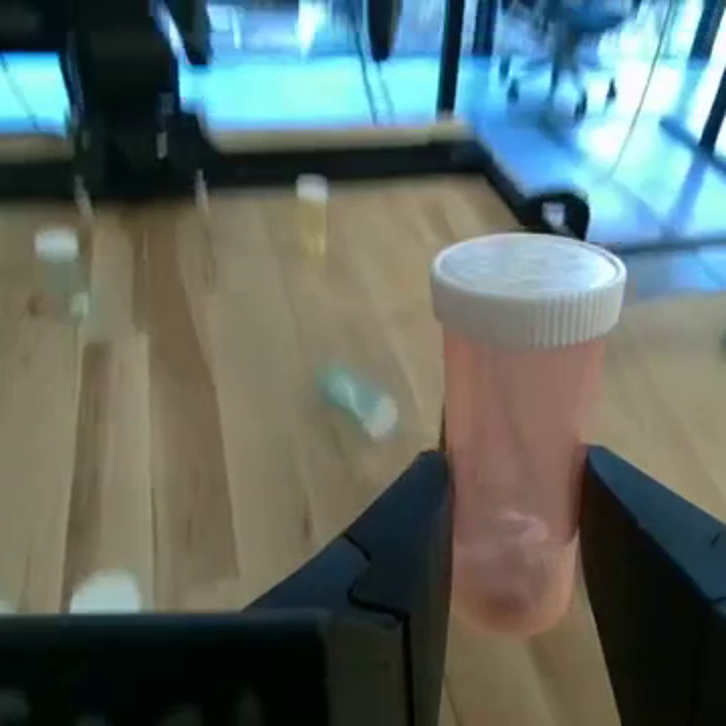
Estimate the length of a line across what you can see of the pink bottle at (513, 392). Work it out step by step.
Physical size ≈ 6.5 cm
Edges: (484, 629), (533, 234)
Size in pixels = √((533 − 484)² + (629 − 234)²) = 398 px
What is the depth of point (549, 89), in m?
3.454
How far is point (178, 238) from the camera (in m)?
0.599
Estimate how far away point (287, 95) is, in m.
3.124
